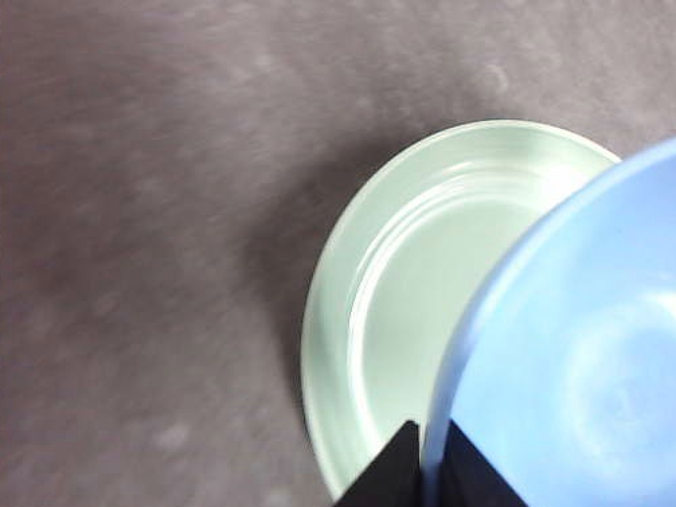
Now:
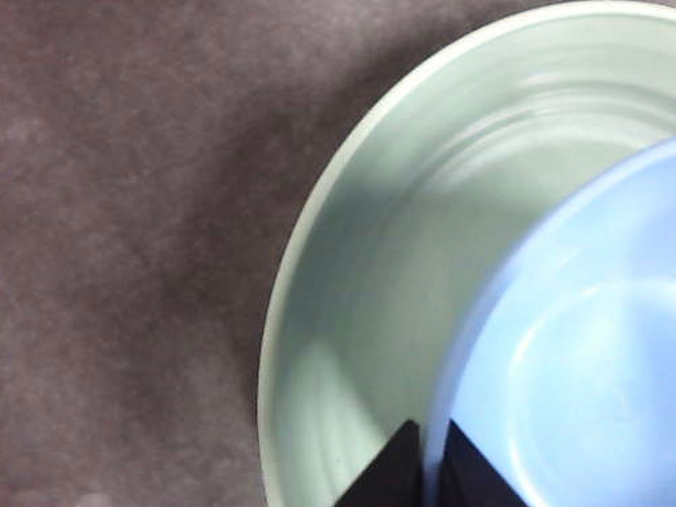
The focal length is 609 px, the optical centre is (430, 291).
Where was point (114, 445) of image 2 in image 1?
[199, 390]
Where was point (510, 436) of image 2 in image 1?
hidden
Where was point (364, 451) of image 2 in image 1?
[364, 398]
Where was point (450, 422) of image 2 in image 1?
on the gripper
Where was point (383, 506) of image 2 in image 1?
on the gripper
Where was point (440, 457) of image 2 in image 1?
on the gripper
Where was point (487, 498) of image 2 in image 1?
on the gripper
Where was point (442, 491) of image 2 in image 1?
on the gripper
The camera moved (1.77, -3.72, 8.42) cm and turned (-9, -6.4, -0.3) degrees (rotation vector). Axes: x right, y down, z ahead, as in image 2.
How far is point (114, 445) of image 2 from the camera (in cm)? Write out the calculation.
Match in image 1: (199, 390)
Lens distortion: small
Without the rotation = (199, 390) rotated by (9, 6.4, 0.3) degrees = (276, 291)
Disparity in x = 276 - 114 = 162 px
Pixels from centre = 276 - 430 = -154 px
Depth = (focal length * move right - pixels from centre * move ahead) / disparity = (609 * 1.77 - (-154) * 8.42) / 162 = (1077.93 - (-1296.68)) / 162 = 2374.61 / 162 = 14.7 cm
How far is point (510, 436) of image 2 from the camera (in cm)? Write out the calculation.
Match in image 1: hidden, so can't triangulate
Depth: about 15.7 cm
